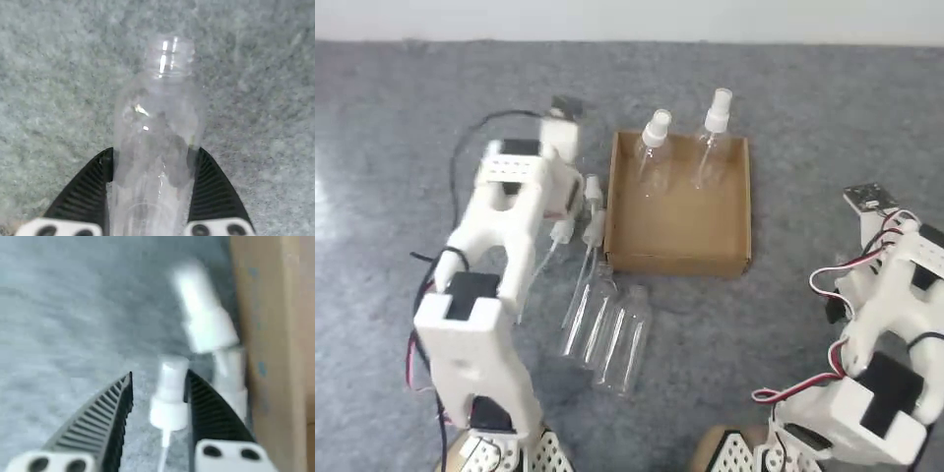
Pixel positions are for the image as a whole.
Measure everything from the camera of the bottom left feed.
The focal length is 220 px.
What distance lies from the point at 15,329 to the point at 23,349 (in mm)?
14

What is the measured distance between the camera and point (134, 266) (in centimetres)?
12.6

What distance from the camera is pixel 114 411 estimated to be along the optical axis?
10.2 cm

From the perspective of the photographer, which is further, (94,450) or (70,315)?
(70,315)

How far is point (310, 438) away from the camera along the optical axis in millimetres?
138

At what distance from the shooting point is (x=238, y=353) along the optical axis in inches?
5.02

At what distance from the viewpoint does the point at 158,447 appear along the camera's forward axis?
0.164 meters

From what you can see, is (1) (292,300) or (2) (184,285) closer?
(1) (292,300)

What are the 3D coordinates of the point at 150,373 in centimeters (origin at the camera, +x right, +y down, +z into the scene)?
(-0.4, 1.1, 14.6)

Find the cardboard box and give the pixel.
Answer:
(276, 333)

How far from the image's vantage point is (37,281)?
0.130 meters

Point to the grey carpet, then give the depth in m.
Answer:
[59,309], 0.135 m

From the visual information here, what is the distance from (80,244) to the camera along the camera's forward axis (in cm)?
12.3

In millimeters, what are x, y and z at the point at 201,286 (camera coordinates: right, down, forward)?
(24, -38, 121)

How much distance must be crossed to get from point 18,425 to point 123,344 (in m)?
0.101

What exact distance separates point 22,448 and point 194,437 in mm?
147

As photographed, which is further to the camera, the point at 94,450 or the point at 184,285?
the point at 184,285

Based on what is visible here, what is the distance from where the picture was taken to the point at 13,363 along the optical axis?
147mm

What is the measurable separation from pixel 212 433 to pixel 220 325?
56 millimetres
